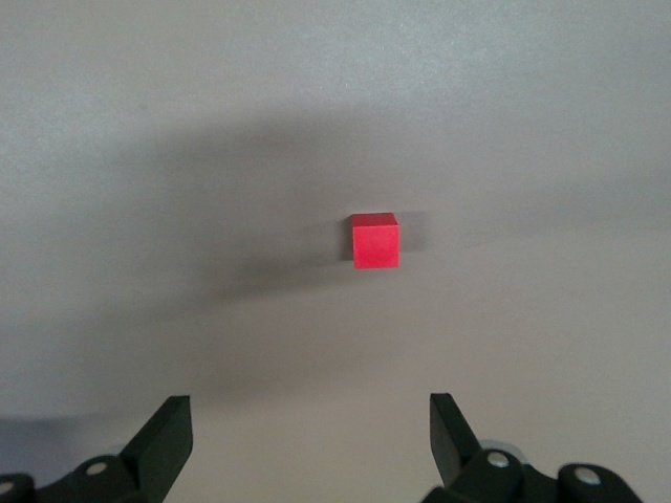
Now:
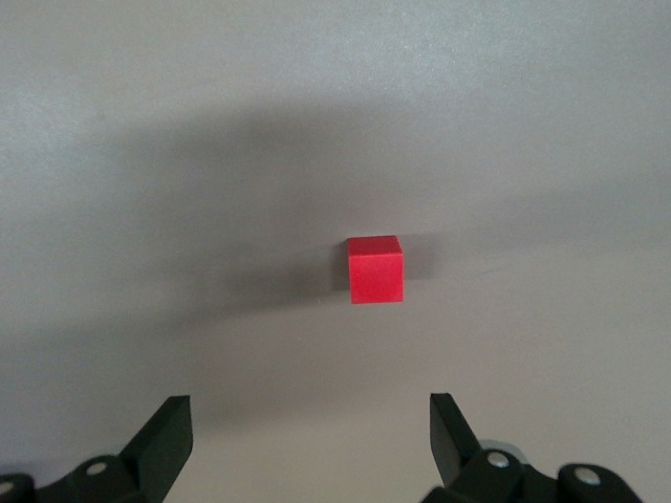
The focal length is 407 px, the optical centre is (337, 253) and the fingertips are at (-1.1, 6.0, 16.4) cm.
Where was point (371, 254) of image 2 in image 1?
[371, 225]
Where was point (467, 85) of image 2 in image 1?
[453, 85]
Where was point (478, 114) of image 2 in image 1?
[463, 110]
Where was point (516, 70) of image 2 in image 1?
[494, 73]
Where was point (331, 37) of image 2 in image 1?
[341, 42]
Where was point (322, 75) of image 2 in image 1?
[332, 74]
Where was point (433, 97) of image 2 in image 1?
[425, 95]
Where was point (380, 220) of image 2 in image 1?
[379, 199]
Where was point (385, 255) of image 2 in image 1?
[384, 226]
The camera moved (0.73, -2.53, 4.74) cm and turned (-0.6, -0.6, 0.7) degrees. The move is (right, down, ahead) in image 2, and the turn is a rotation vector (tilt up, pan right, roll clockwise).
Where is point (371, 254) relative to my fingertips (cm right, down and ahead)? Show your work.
In image 1: (371, 225)
Lens distortion: small
With the camera's turn undone = (371, 225) rotated by (0.6, 0.6, -0.7) degrees = (375, 220)
Parallax in y = 220 - 254 = -34 px
Pixels from centre = 220 - 253 = -33 px
Depth = (focal length * move down - pixels from centre * move ahead) / parallax = (407 * (-2.53) - (-33) * 4.74) / (-34) = (-1029.71 - (-156.42)) / (-34) = -873.29 / (-34) = 25.7 cm
Right of the camera = (x - centre x) * depth / focal length = (371 - 337) * 25.7 / 407 = 2.1 cm
Down from the camera = (y - centre y) * depth / focal length = (254 - 253) * 25.7 / 407 = 0.1 cm
Offset = (right, down, depth) - fingertips = (2.1, 0.1, 25.7) - (-1.1, 6.0, 16.4) = (3.2, -5.9, 9.3) cm
Would closing now pinch that exact spot? no
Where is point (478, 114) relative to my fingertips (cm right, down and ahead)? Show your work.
In image 1: (463, 110)
Lens distortion: small
With the camera's turn undone = (463, 110) rotated by (0.6, 0.6, -0.7) degrees = (466, 103)
Parallax in x = 466 - 478 = -12 px
Pixels from centre = 466 - 337 = 129 px
Depth = (focal length * move right - pixels from centre * move ahead) / parallax = (407 * 0.73 - 129 * 4.74) / (-12) = (297.11 - 611.46) / (-12) = -314.35 / (-12) = 26.2 cm
Right of the camera = (x - centre x) * depth / focal length = (478 - 337) * 26.2 / 407 = 9.1 cm
Down from the camera = (y - centre y) * depth / focal length = (114 - 253) * 26.2 / 407 = -8.9 cm
Offset = (right, down, depth) - fingertips = (9.1, -8.9, 26.2) - (-1.1, 6.0, 16.4) = (10.2, -14.9, 9.8) cm
Would closing now pinch that exact spot? no
